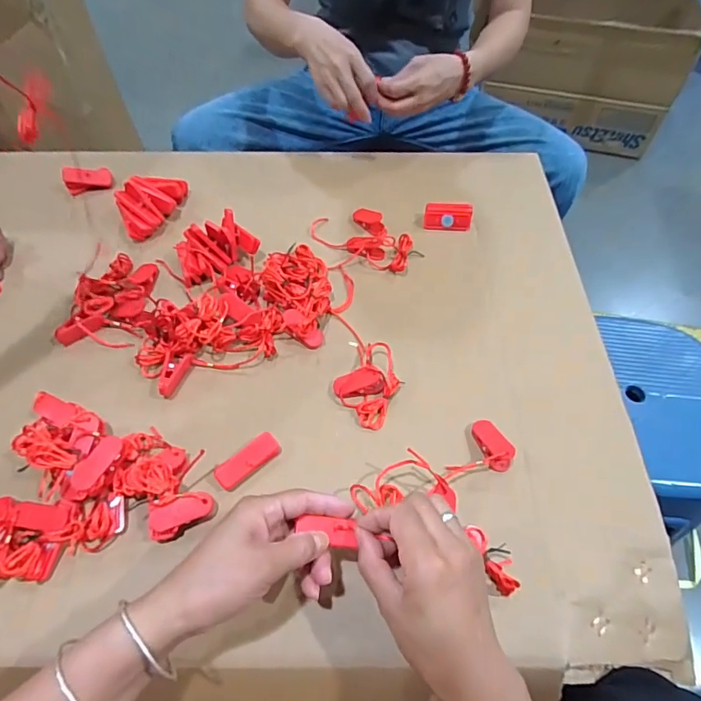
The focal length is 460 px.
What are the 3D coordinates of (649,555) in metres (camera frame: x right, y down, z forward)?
(0.256, 0.176, 0.388)

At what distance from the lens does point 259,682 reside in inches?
13.30

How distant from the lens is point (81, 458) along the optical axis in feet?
1.264

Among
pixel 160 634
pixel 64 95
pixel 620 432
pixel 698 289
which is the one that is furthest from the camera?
pixel 698 289

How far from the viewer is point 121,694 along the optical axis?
27.4 cm

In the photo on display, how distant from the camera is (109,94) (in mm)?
931

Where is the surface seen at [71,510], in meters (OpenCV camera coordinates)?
(-0.232, 0.133, 0.378)

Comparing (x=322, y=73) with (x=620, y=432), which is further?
(x=322, y=73)

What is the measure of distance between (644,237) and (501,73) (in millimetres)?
653

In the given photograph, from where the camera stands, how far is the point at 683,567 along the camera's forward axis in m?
0.755

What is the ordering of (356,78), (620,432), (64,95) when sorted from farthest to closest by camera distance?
(64,95)
(356,78)
(620,432)

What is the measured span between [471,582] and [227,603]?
152 mm

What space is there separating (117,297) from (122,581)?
289 millimetres

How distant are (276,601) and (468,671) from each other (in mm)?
156

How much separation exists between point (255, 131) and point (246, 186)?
0.148m

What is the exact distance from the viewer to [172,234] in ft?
1.978

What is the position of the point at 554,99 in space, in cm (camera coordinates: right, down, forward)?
(61.7, -75.9, 140.0)

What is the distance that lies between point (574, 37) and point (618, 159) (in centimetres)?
37.1

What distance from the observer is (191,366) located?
468 millimetres

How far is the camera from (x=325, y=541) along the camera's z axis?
1.066ft

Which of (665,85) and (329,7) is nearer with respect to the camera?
(329,7)

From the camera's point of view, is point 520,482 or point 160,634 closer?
point 160,634

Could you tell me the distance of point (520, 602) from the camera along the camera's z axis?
35.6 cm
